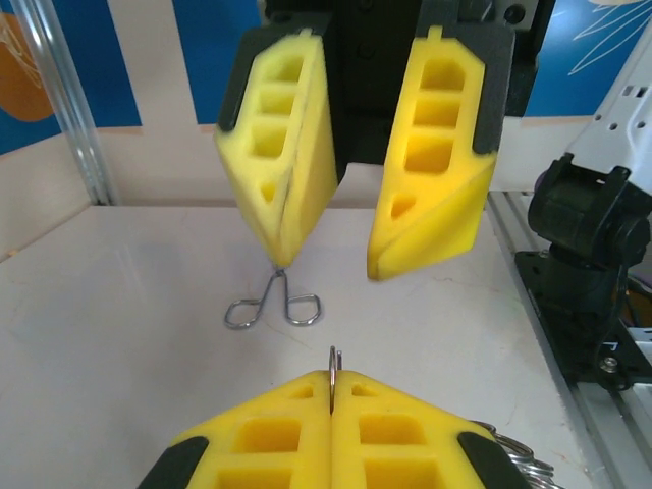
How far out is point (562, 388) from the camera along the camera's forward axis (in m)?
0.330

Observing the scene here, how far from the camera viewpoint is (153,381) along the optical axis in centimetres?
36.6

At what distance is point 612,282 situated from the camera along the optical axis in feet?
1.186

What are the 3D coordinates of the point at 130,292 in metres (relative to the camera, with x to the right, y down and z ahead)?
(-0.243, 0.061, 0.494)

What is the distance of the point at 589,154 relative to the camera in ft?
1.078

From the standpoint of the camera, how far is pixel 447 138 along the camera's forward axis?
0.313 feet

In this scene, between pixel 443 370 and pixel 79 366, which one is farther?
pixel 79 366

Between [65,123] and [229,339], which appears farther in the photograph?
[65,123]

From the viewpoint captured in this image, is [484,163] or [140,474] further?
[140,474]

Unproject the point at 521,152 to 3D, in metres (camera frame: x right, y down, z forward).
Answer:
(0.317, -0.149, 0.648)

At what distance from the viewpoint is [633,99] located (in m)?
0.306

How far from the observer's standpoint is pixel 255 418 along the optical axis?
71 millimetres

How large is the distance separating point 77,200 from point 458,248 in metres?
0.834

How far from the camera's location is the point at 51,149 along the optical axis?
27.68 inches

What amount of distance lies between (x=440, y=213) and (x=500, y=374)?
30.7cm

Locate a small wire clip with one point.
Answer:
[259,304]

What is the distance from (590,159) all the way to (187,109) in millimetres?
622

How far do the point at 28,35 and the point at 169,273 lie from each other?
492mm
